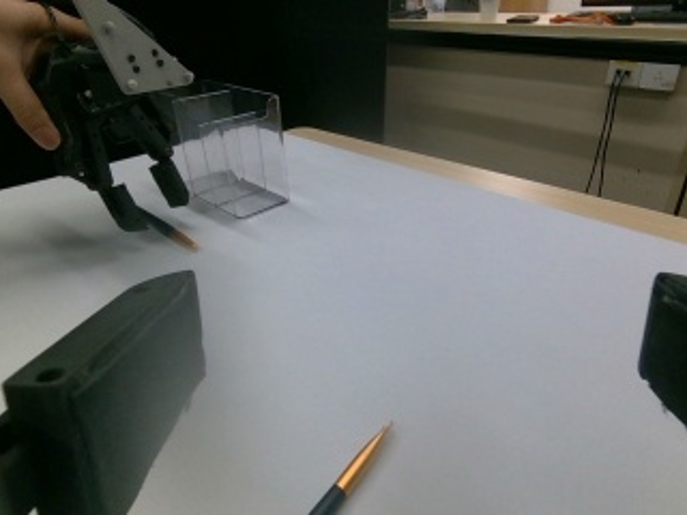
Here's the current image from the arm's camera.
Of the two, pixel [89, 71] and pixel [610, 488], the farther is pixel [89, 71].
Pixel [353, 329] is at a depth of 11.5 in.
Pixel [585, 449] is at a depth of 8.2 in.
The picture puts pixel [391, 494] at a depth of 7.8 in.
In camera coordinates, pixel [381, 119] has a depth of 58.2 in.
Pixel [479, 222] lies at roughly 16.2 in from the camera.
